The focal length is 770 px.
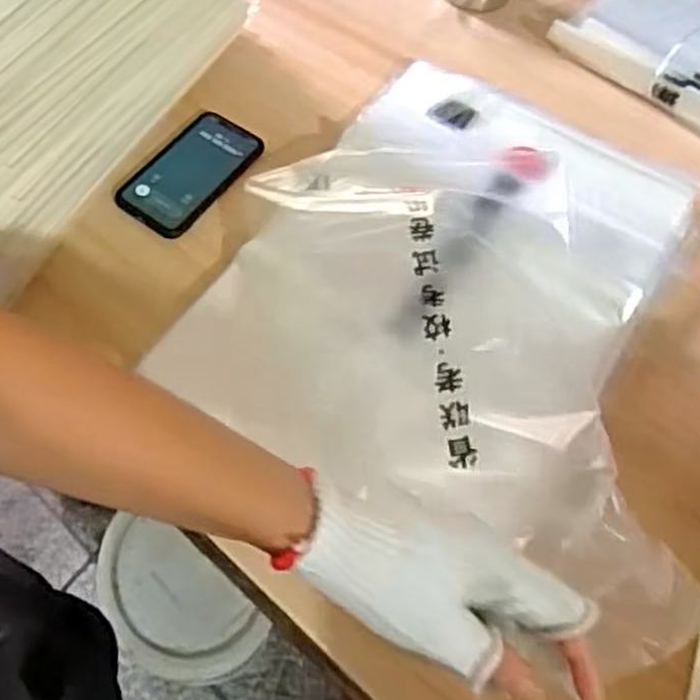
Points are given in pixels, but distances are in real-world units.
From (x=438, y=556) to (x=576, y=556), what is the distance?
0.391 ft

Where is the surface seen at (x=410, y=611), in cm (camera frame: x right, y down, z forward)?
(2.2, 11.6, 40.7)

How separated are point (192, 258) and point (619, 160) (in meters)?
0.425

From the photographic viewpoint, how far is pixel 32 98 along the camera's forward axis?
48.9 cm

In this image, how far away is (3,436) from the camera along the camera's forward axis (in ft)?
1.222

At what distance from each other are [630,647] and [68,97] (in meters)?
0.477

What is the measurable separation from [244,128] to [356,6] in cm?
24.0

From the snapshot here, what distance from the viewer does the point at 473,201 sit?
2.324 ft

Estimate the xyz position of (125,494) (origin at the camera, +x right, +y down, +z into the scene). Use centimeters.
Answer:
(-11.3, 7.1, 39.7)

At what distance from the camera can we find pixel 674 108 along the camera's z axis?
0.845 m

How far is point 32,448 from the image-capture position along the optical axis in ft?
1.243

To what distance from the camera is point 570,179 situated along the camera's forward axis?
75.6cm

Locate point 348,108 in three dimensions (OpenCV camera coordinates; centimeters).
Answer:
(0.0, -25.5, 80.3)

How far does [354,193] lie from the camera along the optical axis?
67.8cm

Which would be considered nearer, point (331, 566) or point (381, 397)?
point (331, 566)

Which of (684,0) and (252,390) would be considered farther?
(684,0)

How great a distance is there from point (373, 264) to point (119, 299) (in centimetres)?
21.7

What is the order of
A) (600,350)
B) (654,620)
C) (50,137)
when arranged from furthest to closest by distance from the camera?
1. (600,350)
2. (50,137)
3. (654,620)

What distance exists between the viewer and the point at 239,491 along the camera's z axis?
1.323ft

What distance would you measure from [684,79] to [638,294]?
28.5cm

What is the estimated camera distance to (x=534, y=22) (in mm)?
888

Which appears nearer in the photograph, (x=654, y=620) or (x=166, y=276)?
(x=654, y=620)

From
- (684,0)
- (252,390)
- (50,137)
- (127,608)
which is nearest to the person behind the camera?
(50,137)
